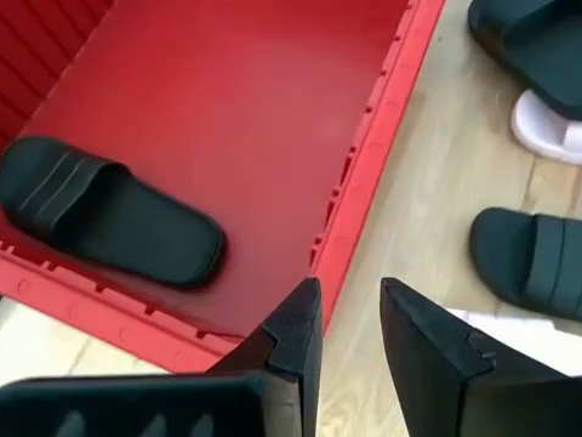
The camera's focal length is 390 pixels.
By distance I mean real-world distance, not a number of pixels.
The vector from pixel (433, 186) to pixel (336, 287) has a length of 11 inches.
The camera's distance to pixel (118, 106) comes out to 19 inches.
The vector from pixel (382, 261) to pixel (307, 109) has a length of 8 inches.
